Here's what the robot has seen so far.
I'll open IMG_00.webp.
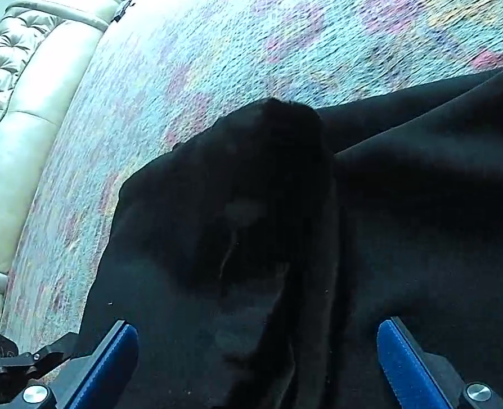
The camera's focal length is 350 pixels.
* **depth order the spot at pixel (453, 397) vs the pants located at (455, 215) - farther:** pants located at (455, 215)
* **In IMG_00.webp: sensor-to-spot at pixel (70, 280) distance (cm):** 48.2
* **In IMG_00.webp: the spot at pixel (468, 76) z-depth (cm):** 12.9
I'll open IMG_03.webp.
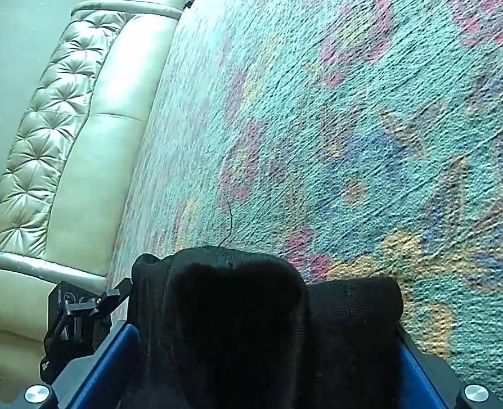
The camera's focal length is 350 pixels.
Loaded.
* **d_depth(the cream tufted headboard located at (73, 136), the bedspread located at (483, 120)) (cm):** 117.3
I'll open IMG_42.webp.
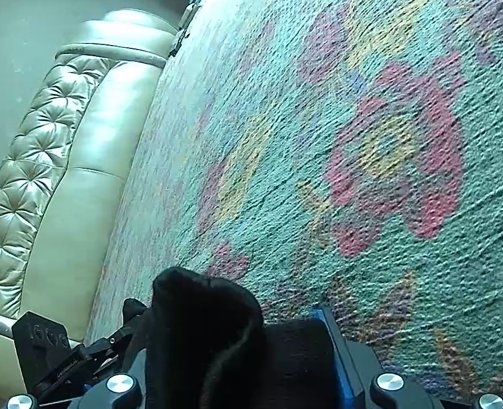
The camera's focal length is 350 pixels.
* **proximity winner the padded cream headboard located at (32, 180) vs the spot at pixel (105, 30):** padded cream headboard located at (32, 180)
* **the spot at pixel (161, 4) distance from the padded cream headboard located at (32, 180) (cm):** 156.7
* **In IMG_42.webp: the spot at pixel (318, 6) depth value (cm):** 23.0
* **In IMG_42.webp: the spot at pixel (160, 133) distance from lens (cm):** 88.0
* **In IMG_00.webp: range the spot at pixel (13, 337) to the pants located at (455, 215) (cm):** 99.9
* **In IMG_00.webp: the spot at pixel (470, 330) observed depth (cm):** 9.6
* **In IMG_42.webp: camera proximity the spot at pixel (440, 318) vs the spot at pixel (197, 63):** spot at pixel (440, 318)
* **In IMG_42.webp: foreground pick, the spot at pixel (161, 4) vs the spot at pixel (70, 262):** spot at pixel (70, 262)
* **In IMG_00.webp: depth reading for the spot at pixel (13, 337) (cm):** 71.4
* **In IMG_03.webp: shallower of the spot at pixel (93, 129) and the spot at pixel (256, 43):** spot at pixel (256, 43)
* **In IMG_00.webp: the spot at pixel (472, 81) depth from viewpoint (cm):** 12.3
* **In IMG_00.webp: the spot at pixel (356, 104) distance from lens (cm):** 16.9
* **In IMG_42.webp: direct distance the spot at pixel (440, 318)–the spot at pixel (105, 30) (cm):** 192.0
